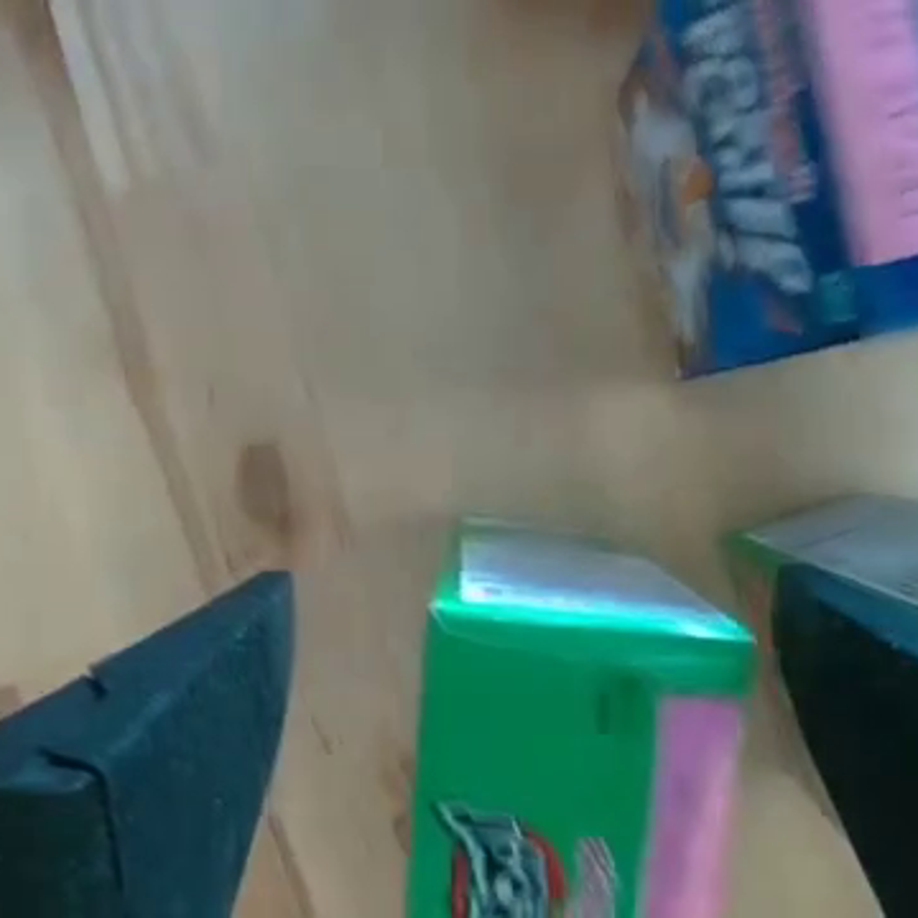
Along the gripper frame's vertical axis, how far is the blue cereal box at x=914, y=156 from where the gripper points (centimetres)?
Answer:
Up by 5.5 cm
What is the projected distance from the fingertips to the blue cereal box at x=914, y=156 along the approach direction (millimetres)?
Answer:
About 12 mm
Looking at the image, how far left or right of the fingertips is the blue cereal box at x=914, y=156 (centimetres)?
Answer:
Right by 4.5 cm
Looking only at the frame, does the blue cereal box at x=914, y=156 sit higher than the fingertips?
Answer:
Yes
